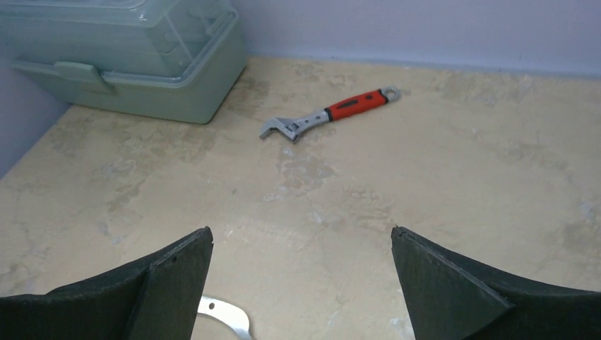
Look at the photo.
Please report the distance between the lens and point column 402, row 33. Measure in cm. No need to be exact. Tell me briefly. Roughly 58 centimetres.
Please report the distance between the lens and point column 134, row 325. Measure in cm. No need to be exact. Tell me briefly. Roughly 8 centimetres.
Please report the distance between the lens and point column 359, row 121. Measure in cm. No need to be exact. Tell me briefly. Roughly 53 centimetres.
Please report the distance between the lens and point column 62, row 78. Measure in cm. No need to be exact. Tell me briefly. Roughly 57 centimetres.
